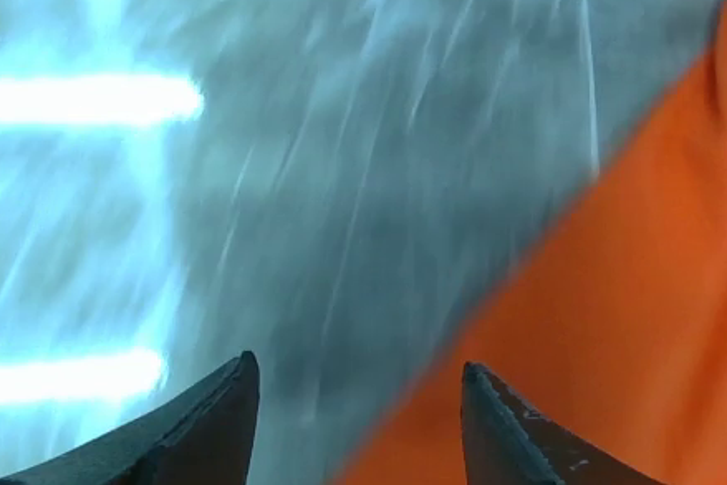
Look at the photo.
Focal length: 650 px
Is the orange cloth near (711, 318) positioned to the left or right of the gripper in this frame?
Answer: right
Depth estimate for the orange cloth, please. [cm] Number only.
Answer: 17.4
